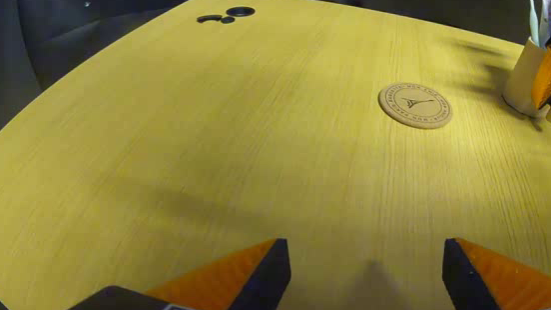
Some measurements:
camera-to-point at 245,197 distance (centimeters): 24.6
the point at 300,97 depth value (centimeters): 33.9
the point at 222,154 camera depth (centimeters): 27.8
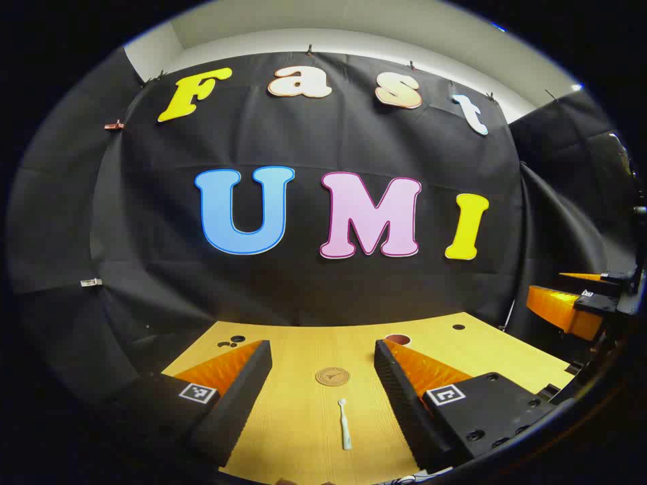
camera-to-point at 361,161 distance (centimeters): 67.3
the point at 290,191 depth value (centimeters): 66.1
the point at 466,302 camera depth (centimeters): 76.4
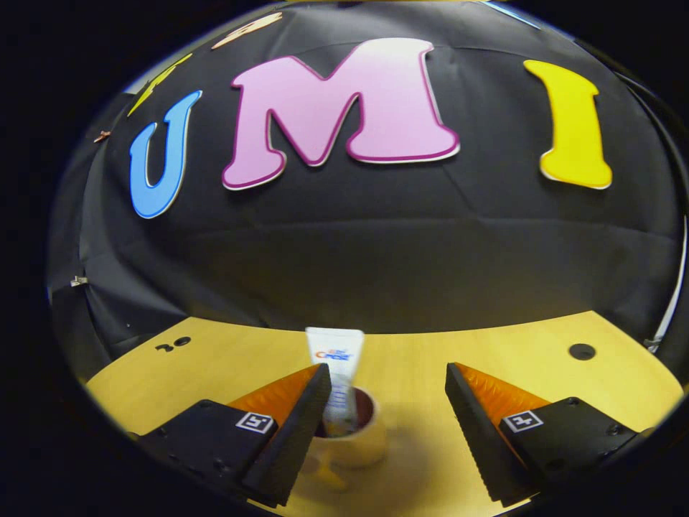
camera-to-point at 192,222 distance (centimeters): 39.4
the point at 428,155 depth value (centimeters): 26.9
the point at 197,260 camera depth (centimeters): 44.7
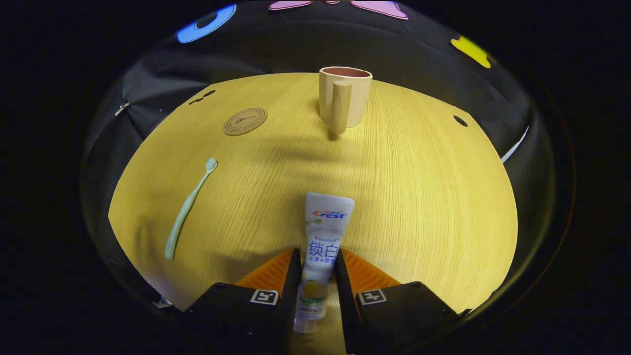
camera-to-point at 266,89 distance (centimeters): 34.5
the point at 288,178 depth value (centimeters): 19.2
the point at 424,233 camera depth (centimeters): 14.7
